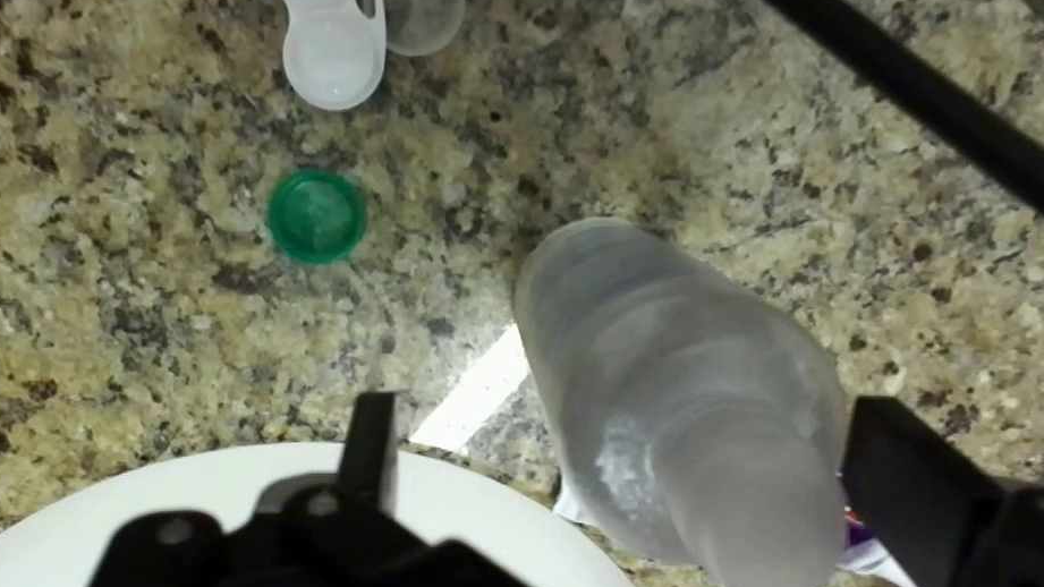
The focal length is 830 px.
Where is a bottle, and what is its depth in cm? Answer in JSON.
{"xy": [686, 384], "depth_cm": 14.7}
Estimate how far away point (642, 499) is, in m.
0.152
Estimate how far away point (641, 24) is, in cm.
25.8
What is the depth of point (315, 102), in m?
0.255
